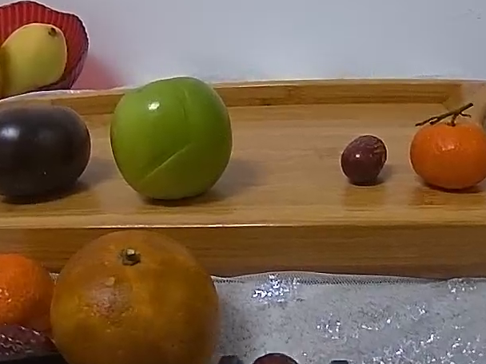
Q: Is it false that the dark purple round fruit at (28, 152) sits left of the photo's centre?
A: No.
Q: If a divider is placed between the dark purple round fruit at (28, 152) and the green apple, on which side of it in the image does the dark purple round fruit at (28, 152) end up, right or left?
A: Left.
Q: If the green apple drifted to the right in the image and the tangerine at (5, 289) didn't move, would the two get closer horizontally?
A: No.
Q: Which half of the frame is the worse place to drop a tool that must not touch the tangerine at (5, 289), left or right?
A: Left.
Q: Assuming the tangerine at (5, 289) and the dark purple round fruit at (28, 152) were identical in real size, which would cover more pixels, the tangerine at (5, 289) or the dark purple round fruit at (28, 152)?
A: The tangerine.
